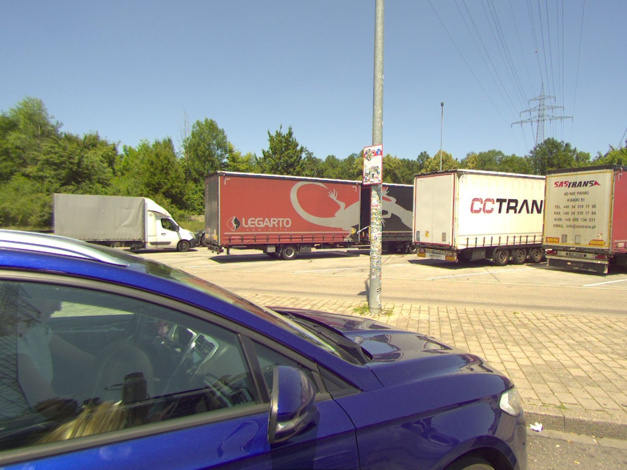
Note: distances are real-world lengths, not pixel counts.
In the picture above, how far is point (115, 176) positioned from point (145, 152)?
19.9 feet

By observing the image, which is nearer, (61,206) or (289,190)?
(289,190)

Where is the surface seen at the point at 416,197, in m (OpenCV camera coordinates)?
(4.72, -1.62, 17.48)

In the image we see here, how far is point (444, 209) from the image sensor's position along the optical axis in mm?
16040

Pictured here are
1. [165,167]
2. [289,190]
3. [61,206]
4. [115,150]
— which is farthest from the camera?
[115,150]

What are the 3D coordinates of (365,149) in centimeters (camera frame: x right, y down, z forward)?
(89, -140, 658)

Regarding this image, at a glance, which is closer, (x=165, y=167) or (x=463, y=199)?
(x=463, y=199)

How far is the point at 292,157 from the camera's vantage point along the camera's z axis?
44501 mm

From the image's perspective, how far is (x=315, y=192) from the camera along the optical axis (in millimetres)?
19756

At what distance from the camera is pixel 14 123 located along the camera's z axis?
44788 mm

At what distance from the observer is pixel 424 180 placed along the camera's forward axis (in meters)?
17.1

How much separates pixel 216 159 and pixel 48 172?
15282mm

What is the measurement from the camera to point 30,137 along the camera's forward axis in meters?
41.7

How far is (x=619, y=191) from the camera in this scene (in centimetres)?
1417

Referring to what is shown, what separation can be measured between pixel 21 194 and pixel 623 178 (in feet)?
142

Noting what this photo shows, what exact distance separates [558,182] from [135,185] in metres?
36.2

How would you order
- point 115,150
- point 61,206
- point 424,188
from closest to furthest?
point 424,188 → point 61,206 → point 115,150

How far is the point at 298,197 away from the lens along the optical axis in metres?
19.3

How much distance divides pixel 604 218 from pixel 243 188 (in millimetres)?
14482

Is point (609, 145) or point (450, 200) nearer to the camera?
point (450, 200)

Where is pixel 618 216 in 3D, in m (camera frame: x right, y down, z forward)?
(11.56, -0.69, 14.27)

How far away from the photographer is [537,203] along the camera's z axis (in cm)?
1835

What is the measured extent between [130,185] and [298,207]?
81.3 feet
